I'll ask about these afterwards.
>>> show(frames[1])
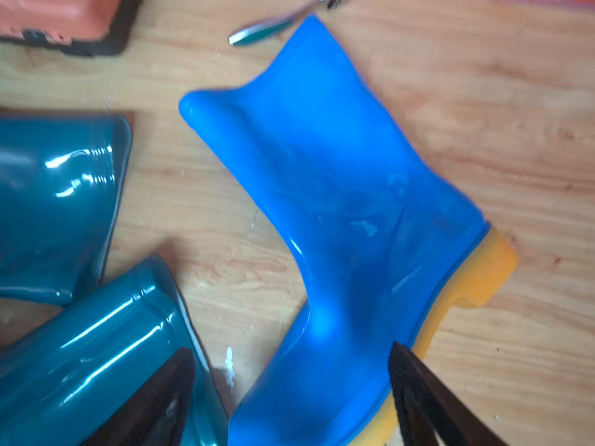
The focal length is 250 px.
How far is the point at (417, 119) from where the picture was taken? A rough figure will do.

265 mm.

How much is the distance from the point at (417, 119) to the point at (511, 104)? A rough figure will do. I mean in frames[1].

103 mm.

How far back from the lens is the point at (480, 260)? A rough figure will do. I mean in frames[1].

171 mm.

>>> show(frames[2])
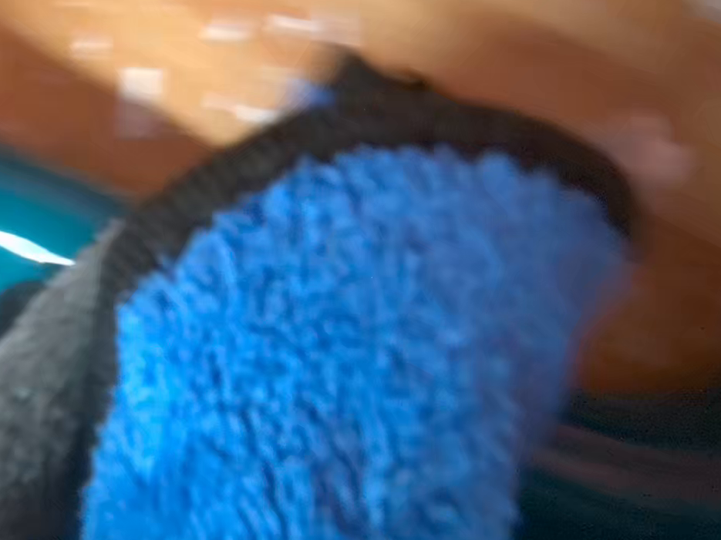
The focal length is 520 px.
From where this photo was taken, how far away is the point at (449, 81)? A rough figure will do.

144 mm.

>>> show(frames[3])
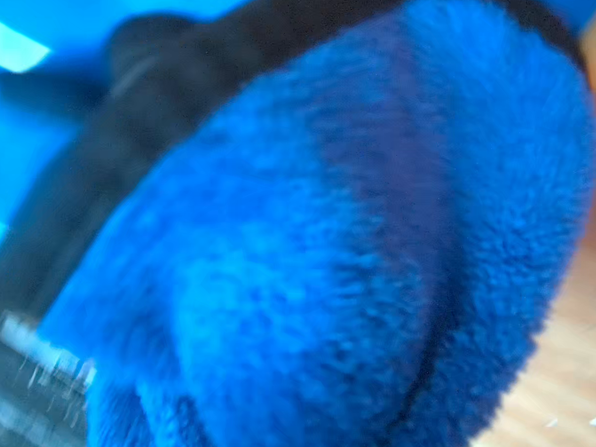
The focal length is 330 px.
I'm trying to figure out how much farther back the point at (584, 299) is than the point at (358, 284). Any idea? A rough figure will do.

80 mm.

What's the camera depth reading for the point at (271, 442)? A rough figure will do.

72 mm.

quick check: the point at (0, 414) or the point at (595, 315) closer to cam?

The point at (595, 315).

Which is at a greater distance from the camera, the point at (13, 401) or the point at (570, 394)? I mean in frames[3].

The point at (13, 401).

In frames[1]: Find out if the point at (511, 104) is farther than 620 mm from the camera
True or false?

False.

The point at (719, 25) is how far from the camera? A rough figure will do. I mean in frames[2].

140 mm.

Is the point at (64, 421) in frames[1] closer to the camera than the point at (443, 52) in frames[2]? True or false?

False.

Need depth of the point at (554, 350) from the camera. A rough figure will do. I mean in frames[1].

217 mm.

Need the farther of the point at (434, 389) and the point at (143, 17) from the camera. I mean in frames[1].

The point at (143, 17).

